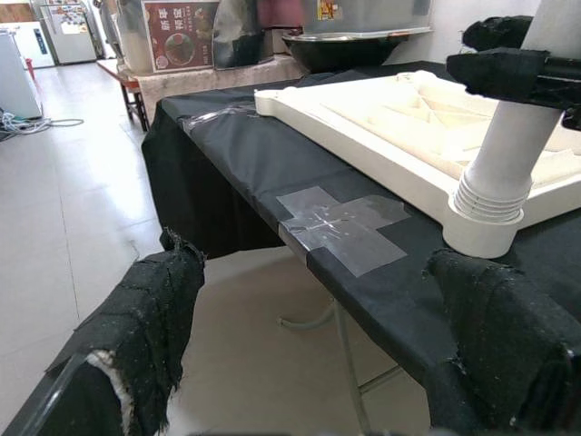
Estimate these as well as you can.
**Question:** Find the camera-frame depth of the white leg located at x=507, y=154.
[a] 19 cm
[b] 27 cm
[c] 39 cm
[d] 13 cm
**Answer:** b

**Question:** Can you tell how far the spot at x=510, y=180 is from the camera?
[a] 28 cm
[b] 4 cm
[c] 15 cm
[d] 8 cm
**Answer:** a

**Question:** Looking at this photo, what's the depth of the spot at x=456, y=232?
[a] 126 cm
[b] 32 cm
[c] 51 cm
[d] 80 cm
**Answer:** b

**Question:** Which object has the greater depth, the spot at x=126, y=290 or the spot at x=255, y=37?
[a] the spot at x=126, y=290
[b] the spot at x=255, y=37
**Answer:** b

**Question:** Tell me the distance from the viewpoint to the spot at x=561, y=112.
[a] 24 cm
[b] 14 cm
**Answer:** a

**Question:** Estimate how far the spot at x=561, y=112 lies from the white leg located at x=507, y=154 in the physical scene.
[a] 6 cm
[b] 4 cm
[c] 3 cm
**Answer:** b

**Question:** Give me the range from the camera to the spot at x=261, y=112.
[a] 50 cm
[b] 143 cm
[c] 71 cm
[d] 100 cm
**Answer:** c

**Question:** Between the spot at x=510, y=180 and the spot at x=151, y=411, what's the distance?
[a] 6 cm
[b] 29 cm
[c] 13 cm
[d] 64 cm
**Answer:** b

